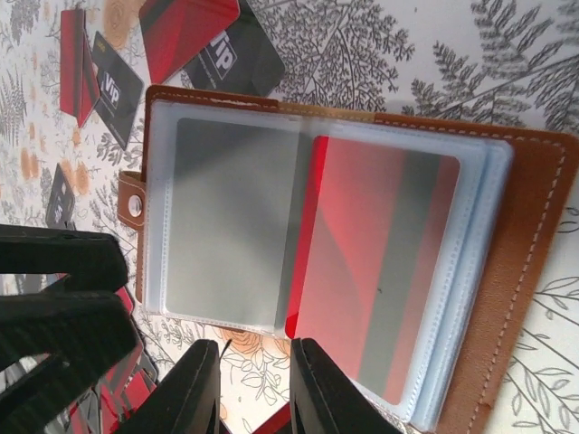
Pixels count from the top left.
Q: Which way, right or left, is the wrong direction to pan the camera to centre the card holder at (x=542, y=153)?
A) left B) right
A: A
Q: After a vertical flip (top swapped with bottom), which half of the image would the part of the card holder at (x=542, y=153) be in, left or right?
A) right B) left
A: A
